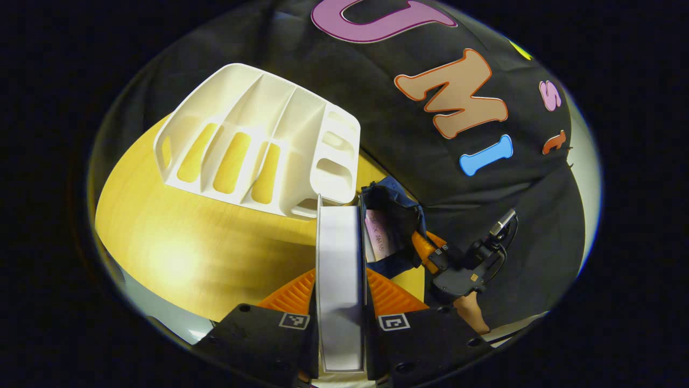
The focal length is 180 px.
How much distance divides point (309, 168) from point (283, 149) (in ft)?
0.628

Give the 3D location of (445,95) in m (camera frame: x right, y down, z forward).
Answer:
(0.287, -0.323, 0.341)

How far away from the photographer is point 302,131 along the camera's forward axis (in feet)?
1.259

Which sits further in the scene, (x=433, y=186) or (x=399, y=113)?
(x=433, y=186)

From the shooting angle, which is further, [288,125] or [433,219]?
[433,219]

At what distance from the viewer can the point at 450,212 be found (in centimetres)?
84.5

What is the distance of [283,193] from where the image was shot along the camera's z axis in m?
0.366

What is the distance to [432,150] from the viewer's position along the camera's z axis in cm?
57.6

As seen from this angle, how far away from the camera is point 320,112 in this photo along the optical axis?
334mm

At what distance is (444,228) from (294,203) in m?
0.851

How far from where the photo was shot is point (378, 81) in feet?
1.176

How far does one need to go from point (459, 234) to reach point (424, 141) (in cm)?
61.9

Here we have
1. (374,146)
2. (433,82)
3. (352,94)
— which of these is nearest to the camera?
(433,82)

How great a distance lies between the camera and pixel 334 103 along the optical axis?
18.07 inches

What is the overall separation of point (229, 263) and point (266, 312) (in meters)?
0.272

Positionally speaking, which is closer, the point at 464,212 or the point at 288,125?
the point at 288,125

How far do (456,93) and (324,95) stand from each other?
390 millimetres

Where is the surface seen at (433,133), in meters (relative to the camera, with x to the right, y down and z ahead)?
(0.311, -0.248, 0.503)

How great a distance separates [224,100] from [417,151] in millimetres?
655

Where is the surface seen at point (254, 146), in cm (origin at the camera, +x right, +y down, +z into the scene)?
(-21.9, -14.0, 36.8)

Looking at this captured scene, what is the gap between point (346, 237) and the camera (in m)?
0.119

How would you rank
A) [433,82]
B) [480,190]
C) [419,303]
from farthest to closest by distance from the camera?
[480,190] > [433,82] > [419,303]

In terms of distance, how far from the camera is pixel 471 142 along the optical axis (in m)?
0.490
